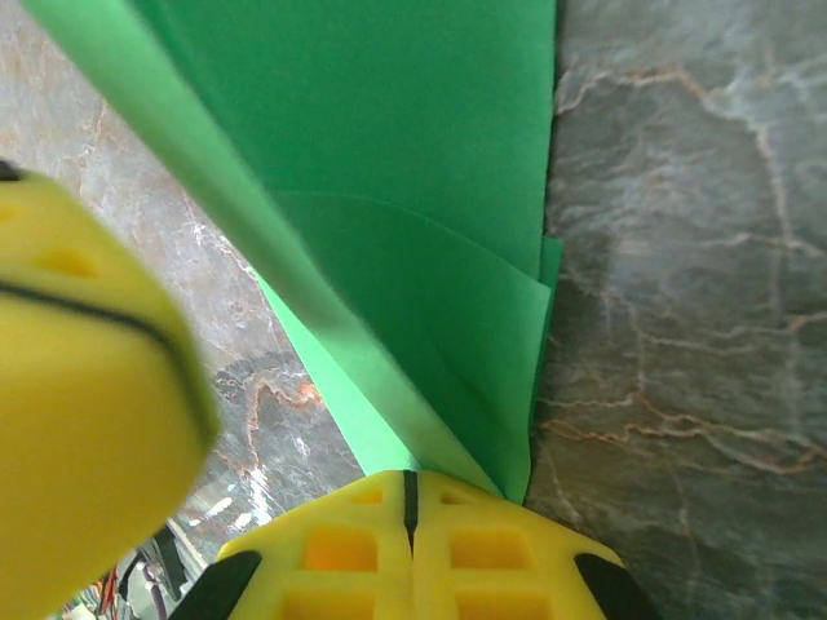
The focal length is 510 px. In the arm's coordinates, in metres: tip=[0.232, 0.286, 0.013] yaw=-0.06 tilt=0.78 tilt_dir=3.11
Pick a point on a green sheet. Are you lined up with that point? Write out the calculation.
Green sheet: pixel (359, 141)
Where the gripper would land, going straight down: (425, 491)
Gap right in the image ≈ -0.003 m
Gap up in the image ≈ 0.064 m
Image right, in the arm's axes = (cos(yaw), sin(yaw)) = (cos(-0.06), sin(-0.06)) = (0.998, -0.060)
Image up, in the arm's axes = (-sin(yaw), cos(yaw)) = (0.060, 0.998)
Move = gap right · image right + gap up · image up = -0.003 · (0.998, -0.060) + 0.064 · (0.060, 0.998) = (0.001, 0.064) m
New position = tip + move = (0.232, 0.286) + (0.001, 0.064) = (0.233, 0.350) m
Distance to move = √(0.001² + 0.064²) = 0.064 m
Lined up (within 0.02 m)? 0.064 ≥ 0.02, so no
